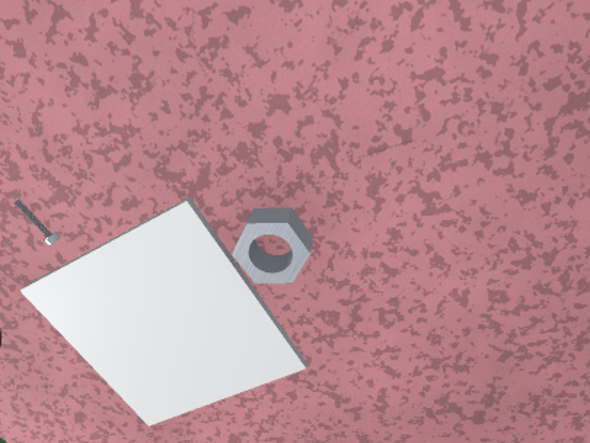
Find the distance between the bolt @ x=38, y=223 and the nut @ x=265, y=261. 3.7 inches
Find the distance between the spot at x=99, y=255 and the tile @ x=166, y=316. 1.5 inches
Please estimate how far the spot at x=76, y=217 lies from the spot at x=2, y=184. 1.2 inches
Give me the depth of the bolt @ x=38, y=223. 7.4 inches
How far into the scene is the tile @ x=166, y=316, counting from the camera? 7.9 inches
